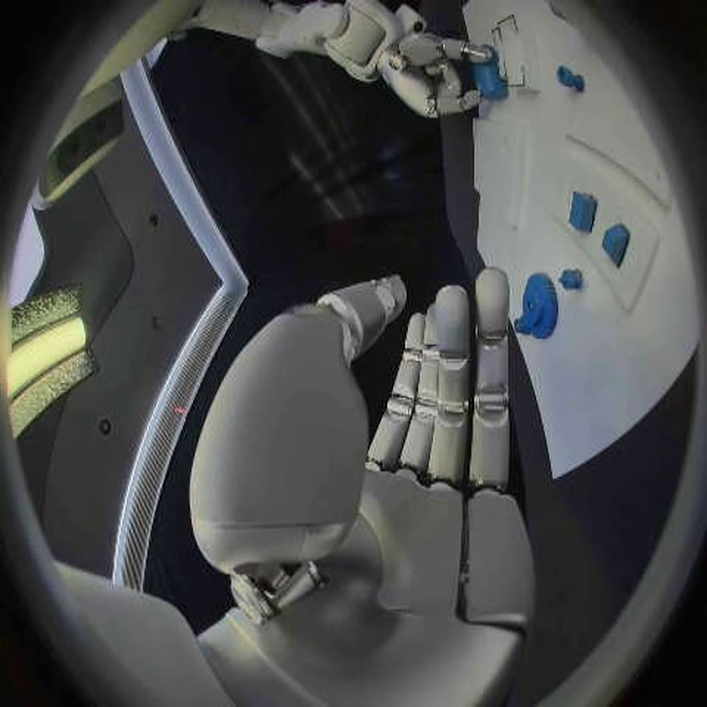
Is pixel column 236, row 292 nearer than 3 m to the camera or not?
Yes
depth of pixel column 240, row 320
1.36 m
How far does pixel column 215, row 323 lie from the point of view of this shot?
1.30 m
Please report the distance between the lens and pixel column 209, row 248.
1.32 m
